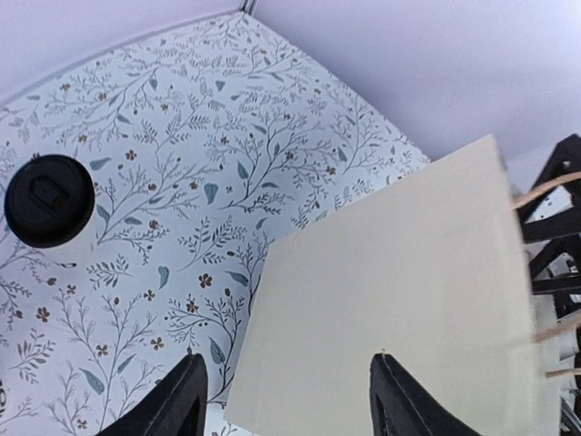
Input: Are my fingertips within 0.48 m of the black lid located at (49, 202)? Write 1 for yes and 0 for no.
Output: 1
